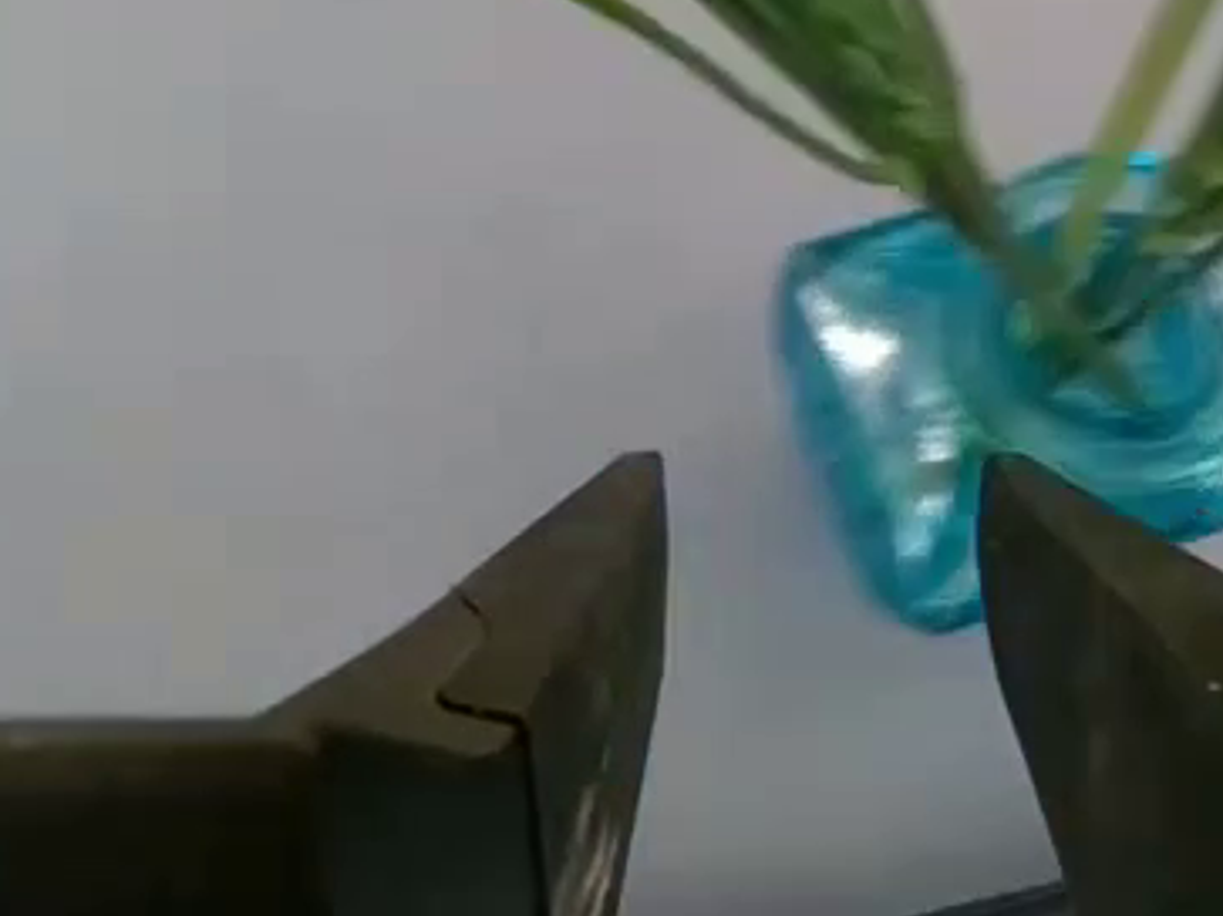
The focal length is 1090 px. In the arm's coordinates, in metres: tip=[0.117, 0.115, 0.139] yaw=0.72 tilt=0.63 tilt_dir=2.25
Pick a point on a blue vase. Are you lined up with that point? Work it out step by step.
Blue vase: pixel (1049, 382)
Spot straight below the gripper: (750, 571)
Gap right in the image: about 0.037 m
Gap up in the image: about 0.022 m
Image right, in the arm's axes = (cos(yaw), sin(yaw)) = (cos(0.72), sin(0.72)) = (0.752, 0.659)
Image up, in the arm's axes = (-sin(yaw), cos(yaw)) = (-0.659, 0.752)
Move = gap right * image right + gap up * image up = 0.037 * (0.752, 0.659) + 0.022 * (-0.659, 0.752) = (0.013, 0.041) m
Target = tip + move = (0.117, 0.115) + (0.013, 0.041) = (0.130, 0.156) m
Distance to move = sqrt(0.013^2 + 0.041^2) = 0.043 m
Lined up (within 0.02 m)? 0.043 >= 0.02, so no
